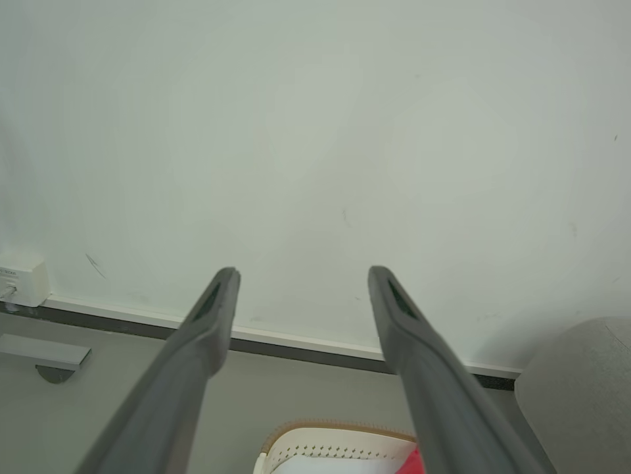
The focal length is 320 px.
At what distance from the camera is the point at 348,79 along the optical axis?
49.7cm

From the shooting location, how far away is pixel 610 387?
0.482 m

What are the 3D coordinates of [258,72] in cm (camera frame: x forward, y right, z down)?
(48.7, -8.5, -24.7)

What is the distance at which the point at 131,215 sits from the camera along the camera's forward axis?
1.895ft

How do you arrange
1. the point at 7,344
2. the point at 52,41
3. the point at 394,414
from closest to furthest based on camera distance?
the point at 52,41 → the point at 7,344 → the point at 394,414

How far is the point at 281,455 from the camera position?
18.13 inches

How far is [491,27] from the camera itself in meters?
0.474

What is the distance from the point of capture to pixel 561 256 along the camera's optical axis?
0.648m

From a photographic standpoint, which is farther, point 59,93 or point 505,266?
point 505,266

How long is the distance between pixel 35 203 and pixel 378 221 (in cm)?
64.0

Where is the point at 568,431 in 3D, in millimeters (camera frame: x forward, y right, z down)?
(520, 419, 322)

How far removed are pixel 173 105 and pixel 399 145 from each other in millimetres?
369

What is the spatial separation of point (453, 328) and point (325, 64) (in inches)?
23.48

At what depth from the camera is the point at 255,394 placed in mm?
644

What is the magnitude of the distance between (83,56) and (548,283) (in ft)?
3.069

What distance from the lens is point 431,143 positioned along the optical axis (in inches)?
21.43

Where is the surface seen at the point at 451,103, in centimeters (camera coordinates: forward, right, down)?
(51.8, 21.2, -20.8)

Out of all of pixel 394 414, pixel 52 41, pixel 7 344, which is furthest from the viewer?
pixel 394 414

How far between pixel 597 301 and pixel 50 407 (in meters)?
1.111

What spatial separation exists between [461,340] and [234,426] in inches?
20.70

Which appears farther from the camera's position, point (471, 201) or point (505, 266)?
point (505, 266)

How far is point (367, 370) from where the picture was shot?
30.31 inches

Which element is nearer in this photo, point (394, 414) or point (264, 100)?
point (264, 100)
